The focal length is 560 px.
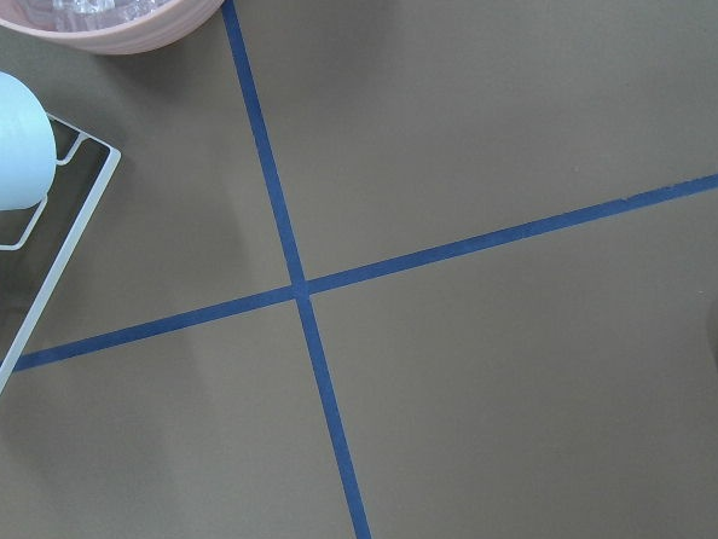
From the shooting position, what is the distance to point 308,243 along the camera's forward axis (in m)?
0.392

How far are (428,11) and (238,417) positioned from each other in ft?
1.029

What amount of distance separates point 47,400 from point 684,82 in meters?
0.497

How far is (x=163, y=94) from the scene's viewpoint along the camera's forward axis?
15.57 inches

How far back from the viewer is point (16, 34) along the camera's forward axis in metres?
0.398

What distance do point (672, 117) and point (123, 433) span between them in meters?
0.440

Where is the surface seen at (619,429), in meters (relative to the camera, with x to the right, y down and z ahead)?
(0.178, 0.110, 0.386)

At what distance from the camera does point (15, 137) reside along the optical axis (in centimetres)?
28.8

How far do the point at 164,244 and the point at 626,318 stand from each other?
0.324 metres

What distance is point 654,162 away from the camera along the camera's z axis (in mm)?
390

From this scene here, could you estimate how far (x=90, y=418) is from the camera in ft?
1.281

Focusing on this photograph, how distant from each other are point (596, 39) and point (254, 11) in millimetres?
242

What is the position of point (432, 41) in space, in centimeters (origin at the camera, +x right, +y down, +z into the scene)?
(5.1, -16.0, 39.4)

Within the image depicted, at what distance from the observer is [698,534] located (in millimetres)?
384

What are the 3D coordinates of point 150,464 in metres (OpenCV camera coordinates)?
(-0.144, 0.135, 0.389)

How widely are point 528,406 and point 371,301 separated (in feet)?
0.425

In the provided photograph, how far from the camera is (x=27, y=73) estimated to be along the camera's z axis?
1.302ft

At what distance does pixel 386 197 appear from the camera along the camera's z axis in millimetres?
392
